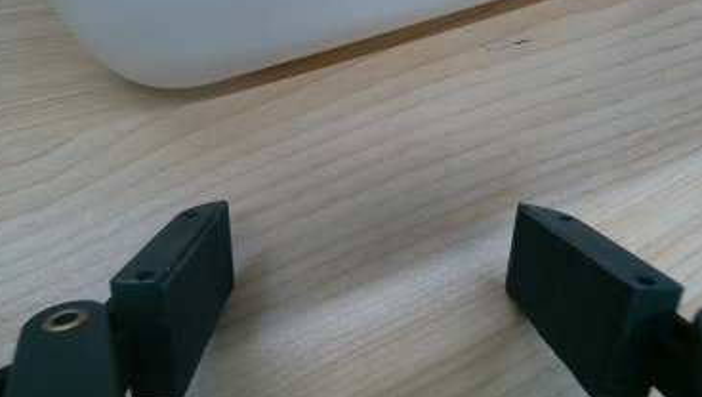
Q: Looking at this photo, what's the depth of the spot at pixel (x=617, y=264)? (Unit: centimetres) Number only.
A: 7
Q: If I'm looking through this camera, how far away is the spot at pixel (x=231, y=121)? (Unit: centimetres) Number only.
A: 13
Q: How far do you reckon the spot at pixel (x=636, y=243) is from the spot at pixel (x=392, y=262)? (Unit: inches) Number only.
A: 3
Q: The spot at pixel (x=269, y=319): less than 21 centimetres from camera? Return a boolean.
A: True
